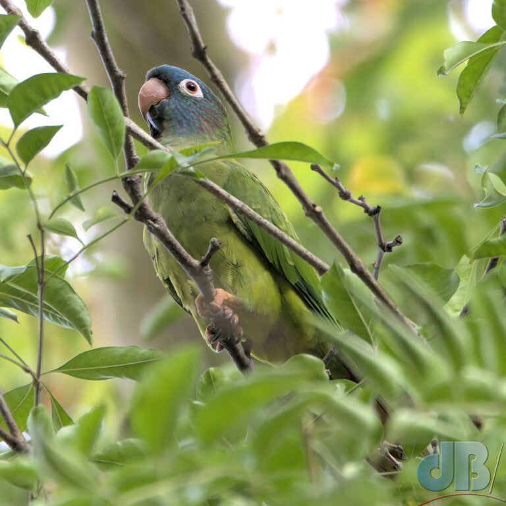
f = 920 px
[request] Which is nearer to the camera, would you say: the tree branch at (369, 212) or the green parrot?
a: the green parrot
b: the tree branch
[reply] b
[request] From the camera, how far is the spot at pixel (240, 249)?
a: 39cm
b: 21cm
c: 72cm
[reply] c
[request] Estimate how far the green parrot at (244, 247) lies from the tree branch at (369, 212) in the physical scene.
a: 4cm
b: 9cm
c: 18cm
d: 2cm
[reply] c
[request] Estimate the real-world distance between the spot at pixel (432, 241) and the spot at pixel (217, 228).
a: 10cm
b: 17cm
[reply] b
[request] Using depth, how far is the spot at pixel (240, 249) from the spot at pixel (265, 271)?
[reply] 3cm
